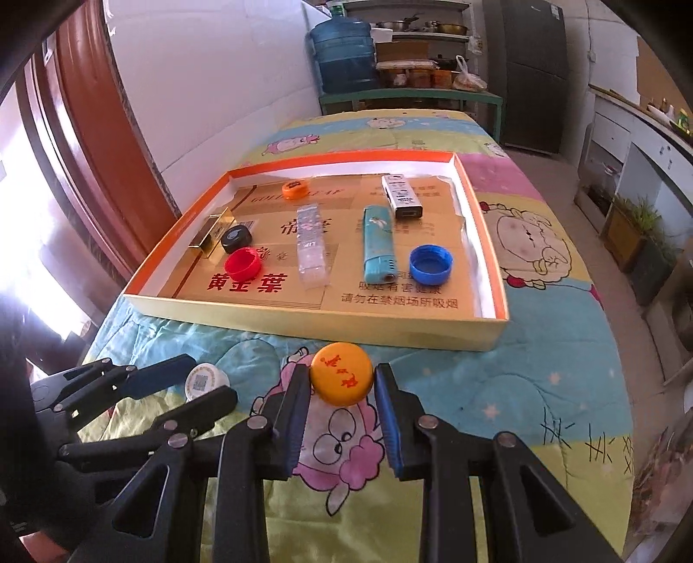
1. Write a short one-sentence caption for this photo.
A black gripper holds an orange cap in front of a shallow box of caps and small items on a colourful cartoon-print quilt.
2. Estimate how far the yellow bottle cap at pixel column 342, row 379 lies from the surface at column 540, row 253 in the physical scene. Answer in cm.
20.0 centimeters.
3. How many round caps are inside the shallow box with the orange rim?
Four caps
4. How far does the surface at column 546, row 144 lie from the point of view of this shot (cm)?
142.6 centimeters.
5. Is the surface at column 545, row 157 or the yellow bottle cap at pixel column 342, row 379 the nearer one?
The yellow bottle cap at pixel column 342, row 379.
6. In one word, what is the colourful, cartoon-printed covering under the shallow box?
Quilt
